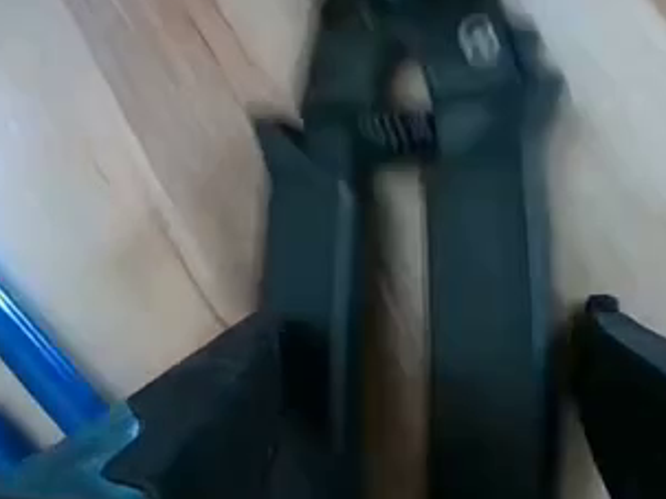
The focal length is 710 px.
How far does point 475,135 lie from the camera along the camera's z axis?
0.319 feet

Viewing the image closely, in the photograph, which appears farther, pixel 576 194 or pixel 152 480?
pixel 576 194

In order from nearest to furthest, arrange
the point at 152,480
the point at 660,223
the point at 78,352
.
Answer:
1. the point at 152,480
2. the point at 660,223
3. the point at 78,352

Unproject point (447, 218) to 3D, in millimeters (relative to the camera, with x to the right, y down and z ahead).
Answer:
(16, -4, 98)

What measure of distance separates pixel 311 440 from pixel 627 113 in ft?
0.205

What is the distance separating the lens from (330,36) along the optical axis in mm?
105

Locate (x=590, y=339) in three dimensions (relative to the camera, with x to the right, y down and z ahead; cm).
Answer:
(3.5, 1.2, 9.5)

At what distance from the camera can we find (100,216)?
0.124 meters

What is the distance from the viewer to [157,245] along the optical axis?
0.119 metres

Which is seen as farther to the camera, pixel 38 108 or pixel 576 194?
pixel 38 108

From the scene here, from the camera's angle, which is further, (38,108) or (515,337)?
(38,108)

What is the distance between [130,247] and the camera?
0.121 meters

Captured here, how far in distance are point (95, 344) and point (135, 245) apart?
0.060ft

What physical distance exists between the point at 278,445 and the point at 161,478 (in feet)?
0.130

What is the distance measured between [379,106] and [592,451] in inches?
2.23

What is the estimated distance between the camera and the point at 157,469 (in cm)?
6.3

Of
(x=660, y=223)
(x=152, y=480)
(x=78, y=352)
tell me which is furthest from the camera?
(x=78, y=352)

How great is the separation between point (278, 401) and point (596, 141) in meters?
0.056

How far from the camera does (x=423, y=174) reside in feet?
0.333

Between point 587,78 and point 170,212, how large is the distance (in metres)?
0.068

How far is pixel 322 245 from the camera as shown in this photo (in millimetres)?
102

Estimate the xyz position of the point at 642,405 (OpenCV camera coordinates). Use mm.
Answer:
(37, 18, 83)

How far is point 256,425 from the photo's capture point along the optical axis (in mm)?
89
